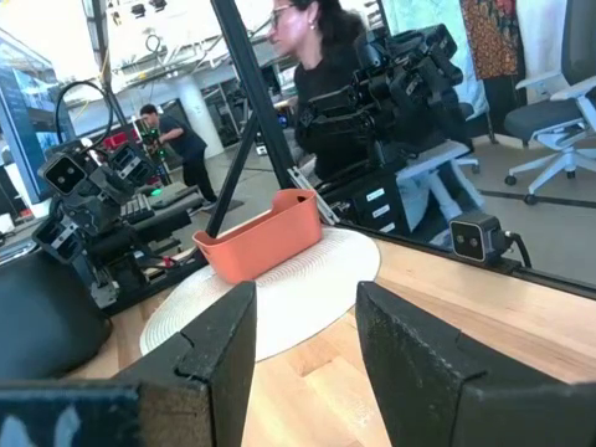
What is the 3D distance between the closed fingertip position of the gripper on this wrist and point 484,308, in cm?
33.3

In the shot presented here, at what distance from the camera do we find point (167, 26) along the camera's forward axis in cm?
431.3

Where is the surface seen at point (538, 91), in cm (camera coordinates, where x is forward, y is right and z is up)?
(294.9, 169.0, 93.4)

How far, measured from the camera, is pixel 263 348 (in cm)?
44.4

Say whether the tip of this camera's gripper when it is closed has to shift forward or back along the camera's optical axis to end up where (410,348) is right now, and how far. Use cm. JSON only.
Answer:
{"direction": "back", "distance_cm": 3.5}

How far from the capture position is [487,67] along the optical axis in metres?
3.433

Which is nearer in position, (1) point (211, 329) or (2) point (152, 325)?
(1) point (211, 329)

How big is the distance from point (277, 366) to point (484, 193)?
110.63 inches

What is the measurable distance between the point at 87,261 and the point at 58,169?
205 millimetres

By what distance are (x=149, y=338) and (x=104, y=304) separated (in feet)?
0.590

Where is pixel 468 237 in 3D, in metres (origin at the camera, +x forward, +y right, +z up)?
(0.451, 0.185, -0.016)

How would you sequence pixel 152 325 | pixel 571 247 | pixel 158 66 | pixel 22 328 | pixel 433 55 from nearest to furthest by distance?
pixel 22 328 → pixel 152 325 → pixel 433 55 → pixel 571 247 → pixel 158 66

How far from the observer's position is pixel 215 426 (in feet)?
0.200

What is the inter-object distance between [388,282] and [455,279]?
75 mm

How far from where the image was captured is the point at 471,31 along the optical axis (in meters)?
3.420

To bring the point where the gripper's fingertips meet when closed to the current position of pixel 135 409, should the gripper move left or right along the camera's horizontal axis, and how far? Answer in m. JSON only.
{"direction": "left", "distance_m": 0.017}

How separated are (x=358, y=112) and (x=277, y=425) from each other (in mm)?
698

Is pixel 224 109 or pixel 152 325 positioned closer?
pixel 152 325

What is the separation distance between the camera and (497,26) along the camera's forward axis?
317.8 cm

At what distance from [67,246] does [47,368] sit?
0.548 feet

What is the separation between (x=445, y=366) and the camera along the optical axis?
0.064 meters

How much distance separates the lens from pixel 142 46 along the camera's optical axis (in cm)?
428.6

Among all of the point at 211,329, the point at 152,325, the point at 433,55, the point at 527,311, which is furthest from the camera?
the point at 433,55

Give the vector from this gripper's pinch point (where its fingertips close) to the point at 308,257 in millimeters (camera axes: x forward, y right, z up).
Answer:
(526, 13, -34)

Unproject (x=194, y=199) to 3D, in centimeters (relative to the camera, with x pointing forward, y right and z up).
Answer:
(113.8, -29.9, 6.9)

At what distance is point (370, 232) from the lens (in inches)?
25.48

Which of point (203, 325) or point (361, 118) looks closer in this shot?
point (203, 325)
